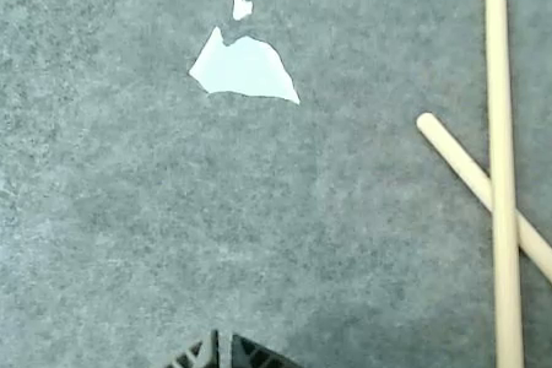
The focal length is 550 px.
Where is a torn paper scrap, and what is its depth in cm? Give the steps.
Pixel: (247, 66)
Endpoints: (243, 93), (250, 38)
Size in pixels = √((250 − 243)² + (93 − 38)²) = 55 px
Actual size ≈ 1.7 cm
Distance from the camera = focal length × actual size / size in pixels = 550 × 1.7 / 55 = 17.0 cm
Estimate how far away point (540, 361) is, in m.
0.133
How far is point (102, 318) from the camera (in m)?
0.155
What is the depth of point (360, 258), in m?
0.145
